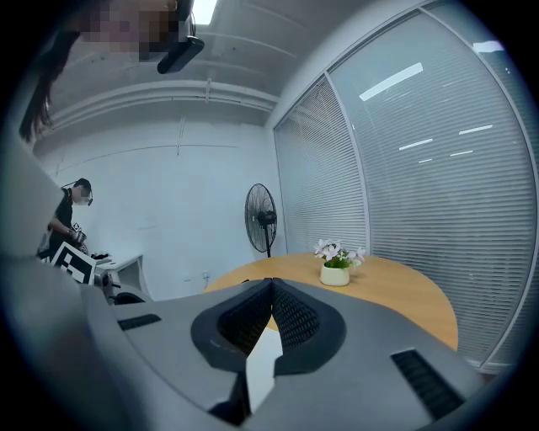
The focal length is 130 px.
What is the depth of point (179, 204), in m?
1.397
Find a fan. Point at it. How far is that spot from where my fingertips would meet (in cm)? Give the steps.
Where the fingertips would meet: pixel (264, 275), depth ≈ 10.7 cm
Fan: pixel (261, 215), depth ≈ 143.2 cm
Forward = object depth - fingertip depth = 143.2 - 10.7 = 132.5 cm
Right of the fingertips ≈ -11.2 cm
Down from the fingertips ≈ -5.2 cm
Distance = √(forward² + right² + down²) = √(132.5² + (-11.2)² + (-5.2)²) = 133.1 cm
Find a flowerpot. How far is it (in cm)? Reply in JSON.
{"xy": [330, 276], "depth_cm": 46.5}
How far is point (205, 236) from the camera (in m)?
1.507
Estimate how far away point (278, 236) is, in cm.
174.7
